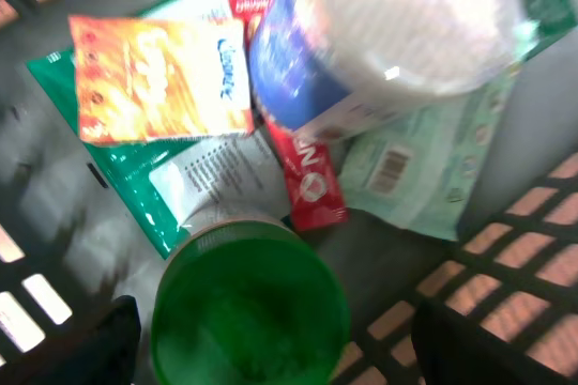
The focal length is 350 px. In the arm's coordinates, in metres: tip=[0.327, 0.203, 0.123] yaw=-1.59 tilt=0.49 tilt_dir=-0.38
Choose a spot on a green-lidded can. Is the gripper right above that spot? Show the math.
Green-lidded can: at (251, 324)
Spot straight below the gripper: (261, 298)
Gap right in the image ~ -0.003 m
Gap up in the image ~ -0.008 m
Image right, in the arm's axes = (cos(yaw), sin(yaw)) = (cos(-1.59), sin(-1.59)) = (-0.019, -1.000)
Image up, in the arm's axes = (-sin(yaw), cos(yaw)) = (1.000, -0.019)
Move = gap right * image right + gap up * image up = -0.003 * (-0.019, -1.000) + (-0.008) * (1.000, -0.019) = (-0.008, 0.003) m
Goal = tip + move = (0.327, 0.203) + (-0.008, 0.003) = (0.319, 0.206) m
Distance to move = sqrt((-0.008)**2 + 0.003**2) = 0.009 m
Lined up (within 0.02 m)? 0.009 < 0.02, so yes
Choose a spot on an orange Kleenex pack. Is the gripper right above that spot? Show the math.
Orange Kleenex pack: at (162, 81)
Spot straight below the gripper: (261, 298)
Gap right in the image ~ -0.037 m
Gap up in the image ~ 0.081 m
Image right, in the arm's axes = (cos(yaw), sin(yaw)) = (cos(-1.59), sin(-1.59)) = (-0.019, -1.000)
Image up, in the arm's axes = (-sin(yaw), cos(yaw)) = (1.000, -0.019)
Move = gap right * image right + gap up * image up = -0.037 * (-0.019, -1.000) + 0.081 * (1.000, -0.019) = (0.082, 0.035) m
Goal = tip + move = (0.327, 0.203) + (0.082, 0.035) = (0.409, 0.238) m
Distance to move = sqrt(0.082**2 + 0.035**2) = 0.089 m
Lined up (within 0.02 m)? 0.089 >= 0.02, so no
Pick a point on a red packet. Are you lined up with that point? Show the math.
Red packet: at (319, 210)
Spot straight below the gripper: (261, 298)
Gap right in the image ~ 0.042 m
Gap up in the image ~ 0.025 m
Image right, in the arm's axes = (cos(yaw), sin(yaw)) = (cos(-1.59), sin(-1.59)) = (-0.019, -1.000)
Image up, in the arm's axes = (-sin(yaw), cos(yaw)) = (1.000, -0.019)
Move = gap right * image right + gap up * image up = 0.042 * (-0.019, -1.000) + 0.025 * (1.000, -0.019) = (0.024, -0.042) m
Goal = tip + move = (0.327, 0.203) + (0.024, -0.042) = (0.351, 0.161) m
Distance to move = sqrt(0.024**2 + (-0.042)**2) = 0.048 m
Lined up (within 0.02 m)? 0.048 >= 0.02, so no
